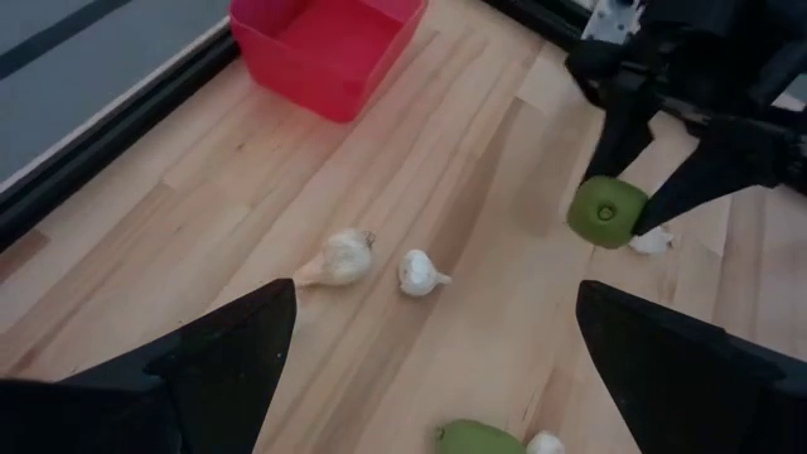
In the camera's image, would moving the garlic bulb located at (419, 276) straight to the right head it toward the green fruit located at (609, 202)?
Yes
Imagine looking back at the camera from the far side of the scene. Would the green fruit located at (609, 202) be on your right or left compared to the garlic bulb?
Left
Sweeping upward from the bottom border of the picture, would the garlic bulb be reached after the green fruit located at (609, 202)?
No
